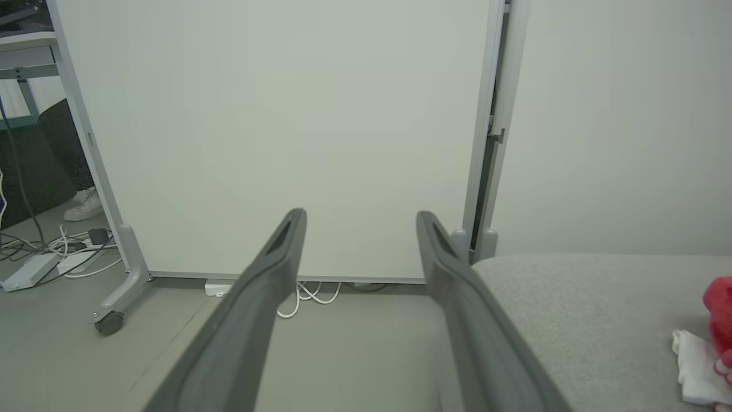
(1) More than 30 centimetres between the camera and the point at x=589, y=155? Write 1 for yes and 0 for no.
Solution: 1
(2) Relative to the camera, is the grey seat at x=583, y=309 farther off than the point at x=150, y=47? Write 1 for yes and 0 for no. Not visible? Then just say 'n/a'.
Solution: 0
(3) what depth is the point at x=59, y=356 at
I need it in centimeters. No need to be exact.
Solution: 66
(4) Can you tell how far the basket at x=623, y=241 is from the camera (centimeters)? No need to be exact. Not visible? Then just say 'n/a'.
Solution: n/a
